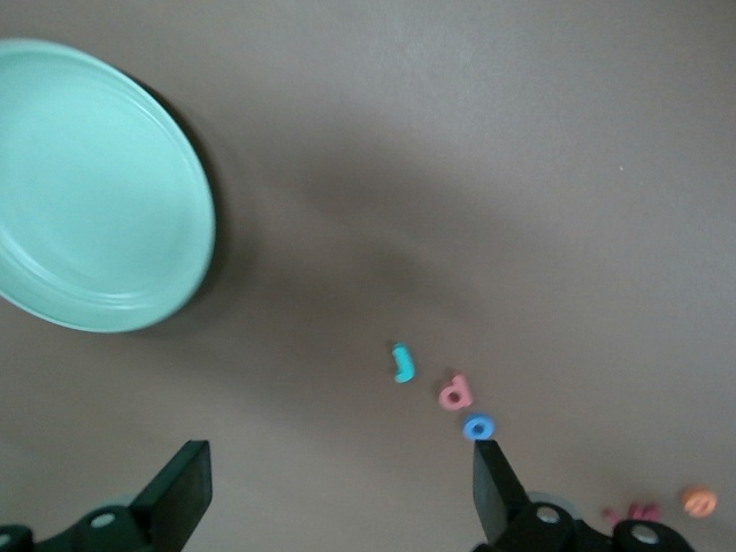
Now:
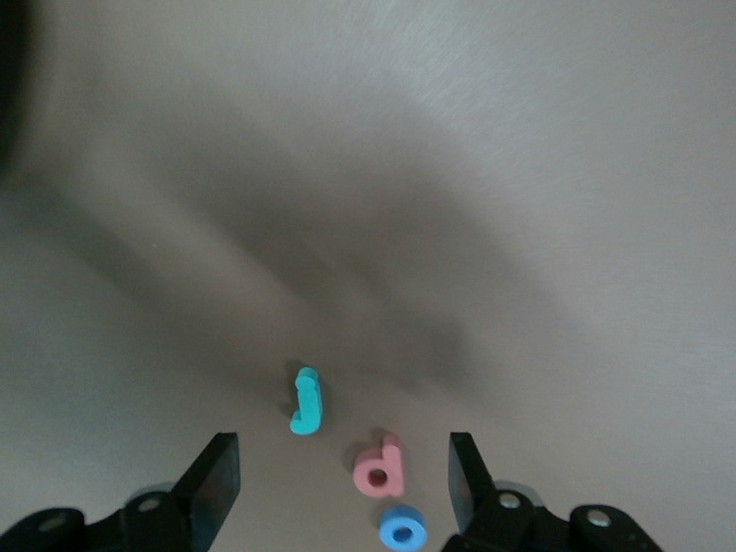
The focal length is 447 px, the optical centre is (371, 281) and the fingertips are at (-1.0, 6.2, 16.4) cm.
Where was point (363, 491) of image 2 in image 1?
[447, 408]
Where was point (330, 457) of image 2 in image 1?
[423, 392]
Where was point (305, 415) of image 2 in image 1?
[403, 370]
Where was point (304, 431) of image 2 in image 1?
[404, 380]
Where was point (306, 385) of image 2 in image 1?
[400, 353]
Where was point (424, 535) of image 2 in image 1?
[493, 425]
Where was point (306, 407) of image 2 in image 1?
[402, 366]
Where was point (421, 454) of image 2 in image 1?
[478, 377]
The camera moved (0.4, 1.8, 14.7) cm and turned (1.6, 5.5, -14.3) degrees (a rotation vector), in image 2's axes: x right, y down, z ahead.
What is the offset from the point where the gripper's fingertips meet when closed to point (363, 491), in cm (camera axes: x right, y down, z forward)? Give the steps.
In image 1: (447, 408)
Lens distortion: small
With the camera's turn undone = (447, 408) rotated by (-1.6, -5.5, 14.3) degrees = (369, 430)
Disparity in y = 430 - 491 = -61 px
Pixels from centre = 430 - 281 = 149 px
Depth = (focal length * move down - pixels from centre * move ahead) / disparity = (447 * 1.8 - 149 * 14.7) / (-61) = (804.6 - 2190.3) / (-61) = -1385.7 / (-61) = 22.7 cm
Right of the camera = (x - centre x) * depth / focal length = (363 - 371) * 22.7 / 447 = -0.4 cm
Down from the camera = (y - centre y) * depth / focal length = (491 - 281) * 22.7 / 447 = 10.7 cm
From the fingertips = (right, down, depth) - fingertips = (-0.4, 10.7, 22.7) - (-1.0, 6.2, 16.4) = (0.6, 4.5, 6.3) cm
Between the fingers? no
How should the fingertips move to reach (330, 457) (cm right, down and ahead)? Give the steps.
In image 1: (423, 392)
Lens distortion: small
With the camera's turn undone = (423, 392) rotated by (-1.6, -5.5, 14.3) degrees = (350, 409)
Disparity in y = 409 - 457 = -48 px
Pixels from centre = 409 - 281 = 128 px
Depth = (focal length * move down - pixels from centre * move ahead) / disparity = (447 * 1.8 - 128 * 14.7) / (-48) = (804.6 - 1881.6) / (-48) = -1077 / (-48) = 22.4 cm
Right of the camera = (x - centre x) * depth / focal length = (330 - 371) * 22.4 / 447 = -2.1 cm
Down from the camera = (y - centre y) * depth / focal length = (457 - 281) * 22.4 / 447 = 8.8 cm
From the fingertips = (right, down, depth) - fingertips = (-2.1, 8.8, 22.4) - (-1.0, 6.2, 16.4) = (-1.1, 2.6, 6.0) cm
Between the fingers? no
